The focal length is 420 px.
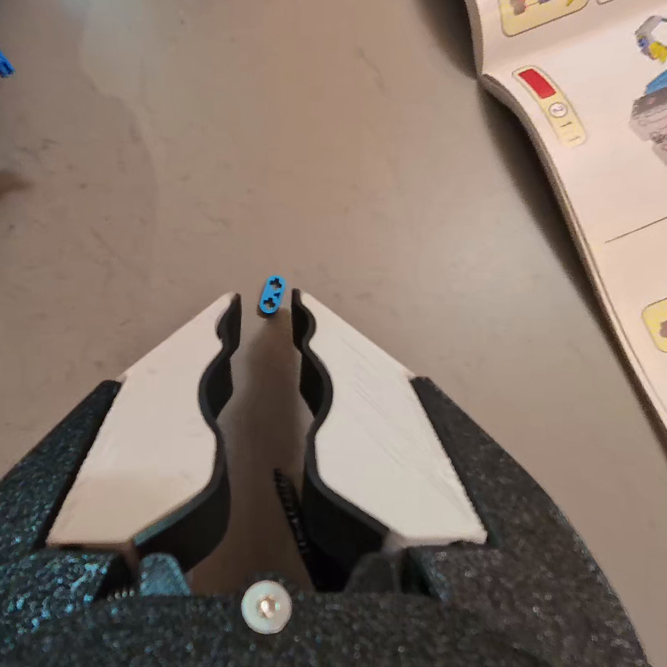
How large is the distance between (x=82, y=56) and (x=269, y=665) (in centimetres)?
22.9

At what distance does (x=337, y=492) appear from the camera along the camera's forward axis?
70mm

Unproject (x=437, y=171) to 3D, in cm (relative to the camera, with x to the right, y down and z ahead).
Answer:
(4.0, -6.5, 17.8)

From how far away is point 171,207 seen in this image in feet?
0.546

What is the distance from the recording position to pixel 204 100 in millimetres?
174

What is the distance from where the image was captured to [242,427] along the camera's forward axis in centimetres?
15.7

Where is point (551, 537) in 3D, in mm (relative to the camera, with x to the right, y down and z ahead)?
(32, 31, 68)

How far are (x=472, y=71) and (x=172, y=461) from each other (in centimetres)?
19.3

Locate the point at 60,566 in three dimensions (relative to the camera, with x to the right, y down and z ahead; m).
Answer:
(-0.039, 0.033, 0.054)

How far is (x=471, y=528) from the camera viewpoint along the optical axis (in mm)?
68

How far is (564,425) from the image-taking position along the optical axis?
16.7 cm

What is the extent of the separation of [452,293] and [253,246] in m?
0.080

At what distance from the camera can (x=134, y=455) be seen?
71mm

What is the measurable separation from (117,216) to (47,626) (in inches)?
6.15

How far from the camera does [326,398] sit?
0.093 metres

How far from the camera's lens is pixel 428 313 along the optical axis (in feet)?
0.555

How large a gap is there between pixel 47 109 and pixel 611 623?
0.235 m
